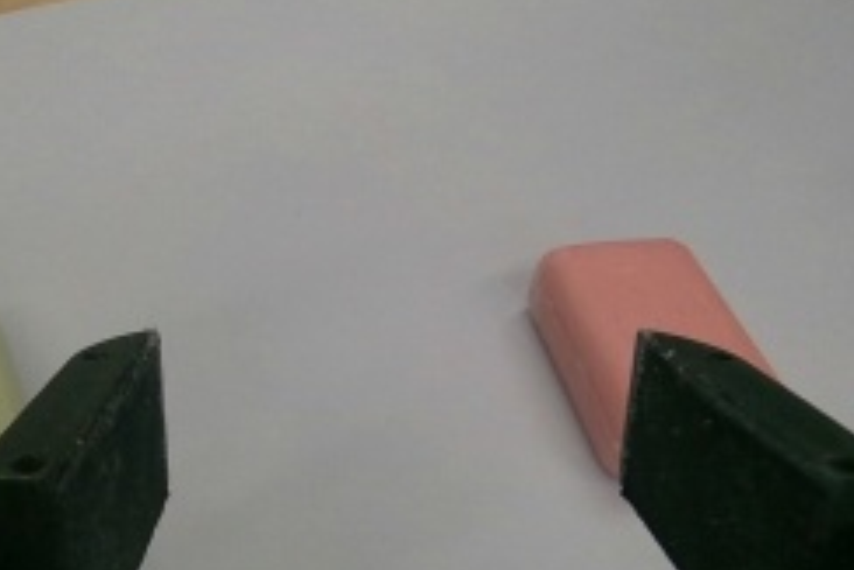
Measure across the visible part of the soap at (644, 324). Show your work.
True size ≈ 5.8 cm
Opposite edges: (560, 379), (713, 281)
Size in the image = √((713 - 560)² + (379 - 281)²) = 182 px
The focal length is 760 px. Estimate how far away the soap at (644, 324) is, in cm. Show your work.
Distance from the camera = focal length × true size / size in the image = 760 × 5.8 / 182 = 24.2 cm
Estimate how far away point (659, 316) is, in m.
0.23
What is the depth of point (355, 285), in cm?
26.8
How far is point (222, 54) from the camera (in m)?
0.36
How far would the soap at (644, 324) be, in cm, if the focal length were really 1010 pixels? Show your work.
Distance from the camera = focal length × true size / size in the image = 1010 × 5.8 / 182 = 32.2 cm
